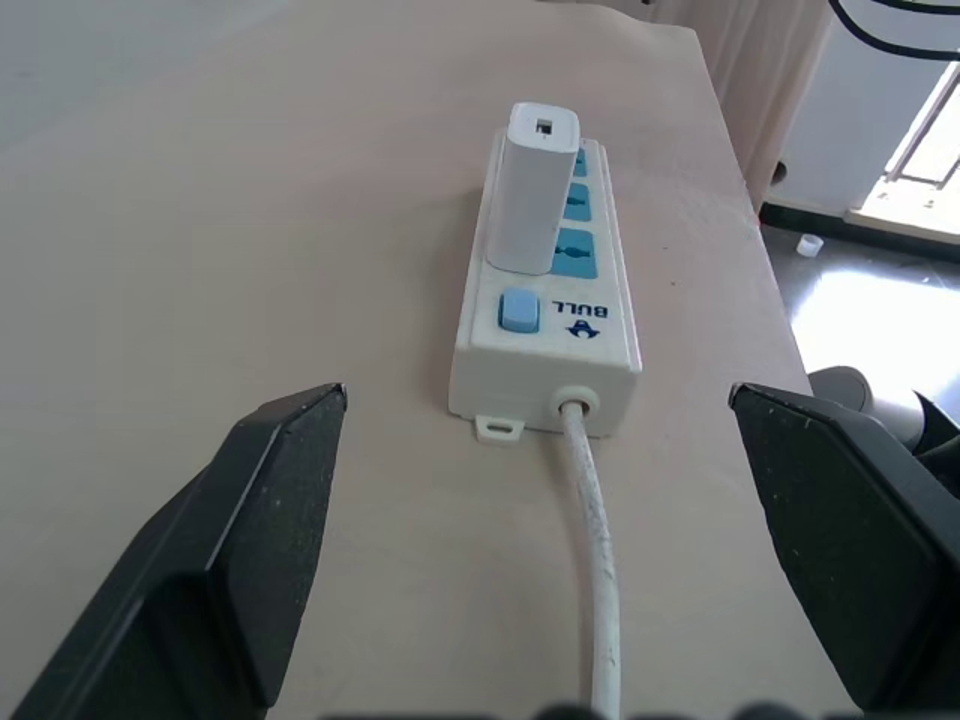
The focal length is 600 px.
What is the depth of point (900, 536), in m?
0.063
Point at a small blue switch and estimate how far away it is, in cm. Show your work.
Pixel: (518, 303)
Endpoints: (500, 310), (537, 310)
Span in pixels = 537 - 500 = 37 px
Real span ≈ 1.2 cm
Depth = focal length · real span / span in pixels = 600 · 1.2 / 37 = 19.5 cm
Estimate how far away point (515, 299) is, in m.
0.186
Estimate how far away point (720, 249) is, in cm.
30.6
